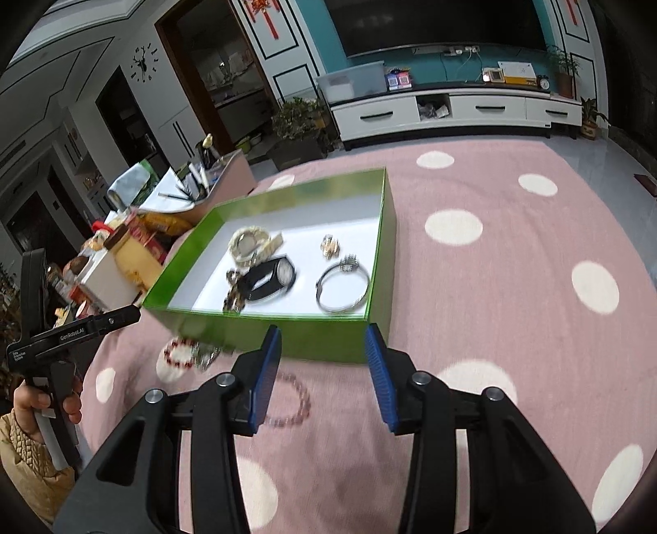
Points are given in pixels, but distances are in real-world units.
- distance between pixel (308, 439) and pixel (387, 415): 5.3 inches
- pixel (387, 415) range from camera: 2.7 inches
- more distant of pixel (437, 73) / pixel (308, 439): pixel (437, 73)
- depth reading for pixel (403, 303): 8.9 inches
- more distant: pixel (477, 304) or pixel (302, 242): pixel (302, 242)
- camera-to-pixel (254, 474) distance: 5.8 inches
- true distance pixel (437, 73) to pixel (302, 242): 77.8 inches
